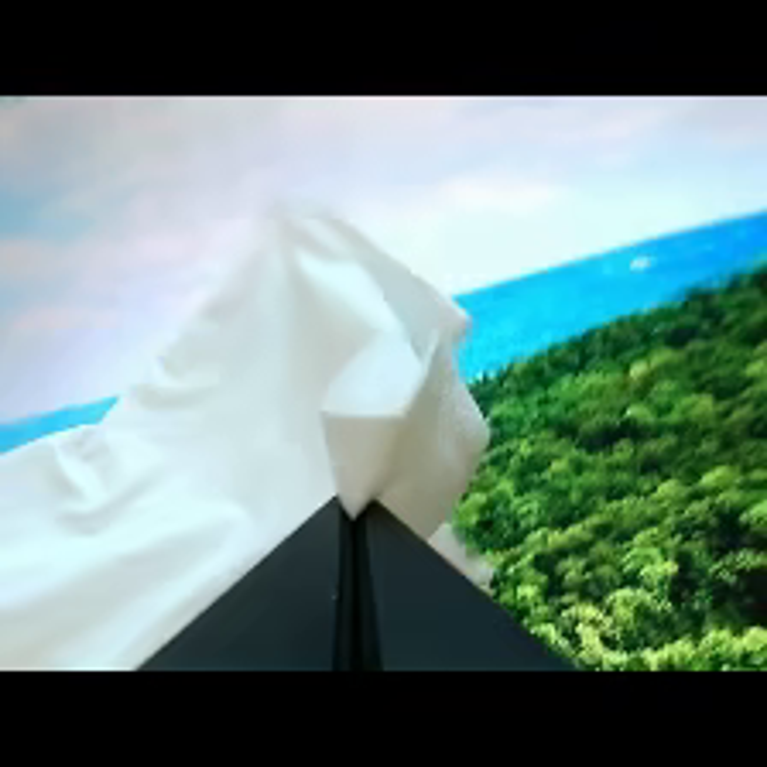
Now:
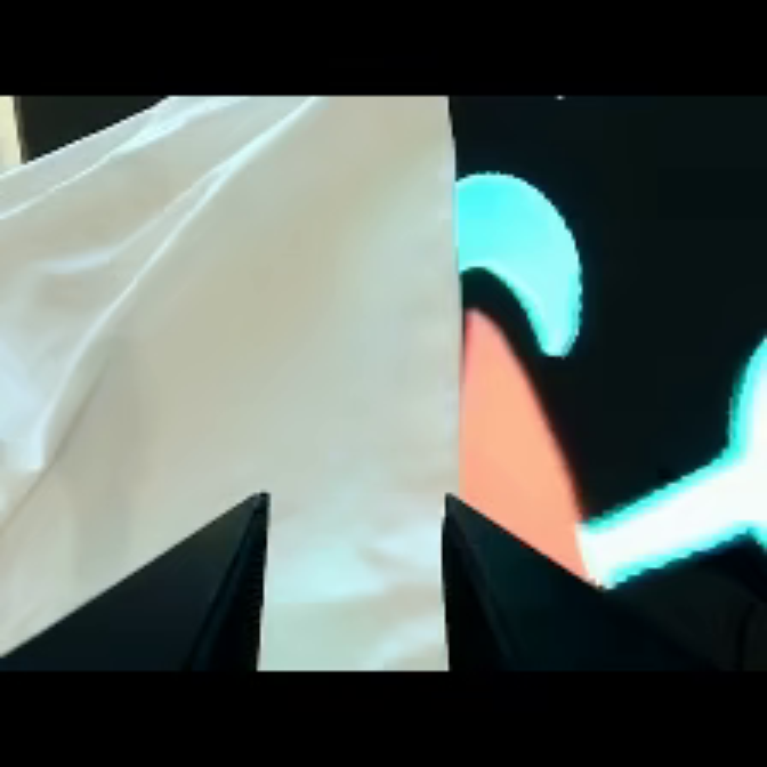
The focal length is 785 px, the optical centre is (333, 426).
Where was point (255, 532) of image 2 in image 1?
on the gripper
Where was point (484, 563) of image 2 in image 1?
on the gripper
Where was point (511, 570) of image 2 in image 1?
on the gripper
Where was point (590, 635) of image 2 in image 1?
on the gripper
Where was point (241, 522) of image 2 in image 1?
on the gripper
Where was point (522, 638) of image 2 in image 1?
on the gripper
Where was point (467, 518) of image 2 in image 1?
on the gripper
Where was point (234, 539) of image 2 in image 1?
on the gripper
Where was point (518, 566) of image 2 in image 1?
on the gripper
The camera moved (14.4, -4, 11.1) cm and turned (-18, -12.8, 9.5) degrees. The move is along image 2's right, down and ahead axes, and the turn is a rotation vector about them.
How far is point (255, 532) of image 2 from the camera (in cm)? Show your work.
Same point in image 1: it moves with the camera, so can't triangulate
Depth ≈ 14.8 cm
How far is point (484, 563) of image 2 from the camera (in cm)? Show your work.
Same point in image 1: it moves with the camera, so can't triangulate
Depth ≈ 13.2 cm
